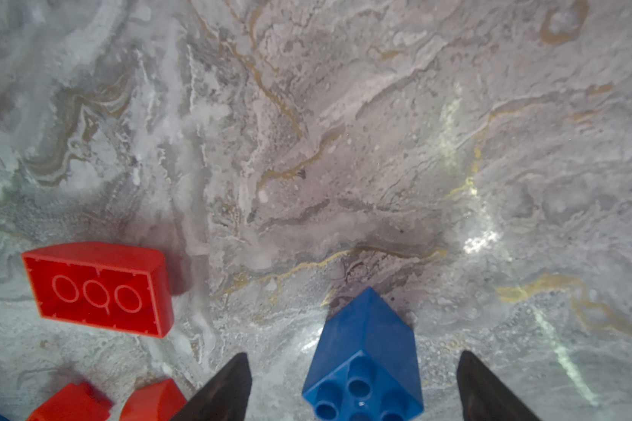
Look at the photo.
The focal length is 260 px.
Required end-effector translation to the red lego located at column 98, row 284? left 11.2 centimetres; up 1.3 centimetres; forward 2.9 centimetres
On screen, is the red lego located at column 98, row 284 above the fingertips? yes
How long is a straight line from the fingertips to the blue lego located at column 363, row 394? ~1.5 centimetres
